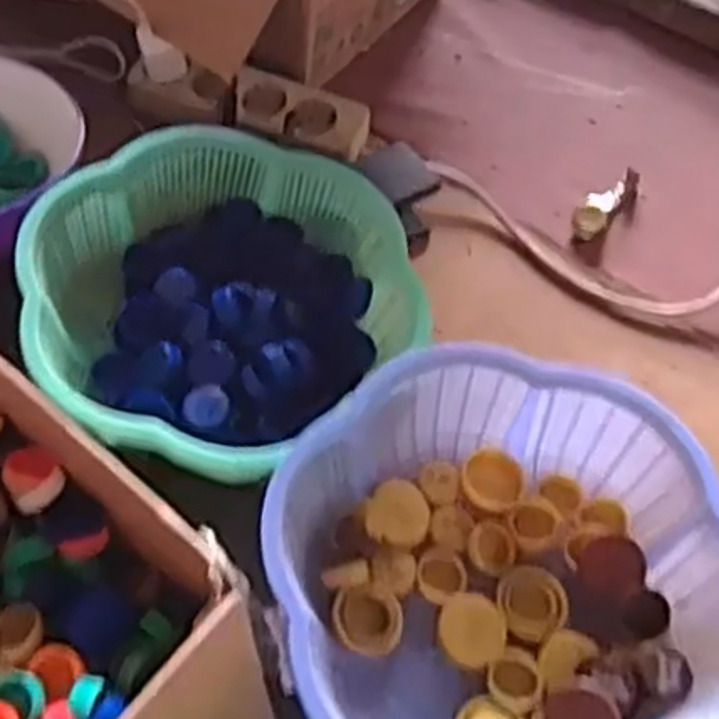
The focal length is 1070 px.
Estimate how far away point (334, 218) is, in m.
0.685
